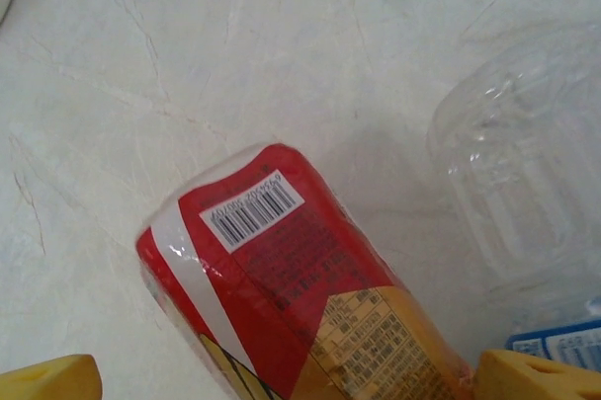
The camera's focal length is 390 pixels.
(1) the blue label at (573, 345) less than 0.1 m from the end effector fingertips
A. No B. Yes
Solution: B
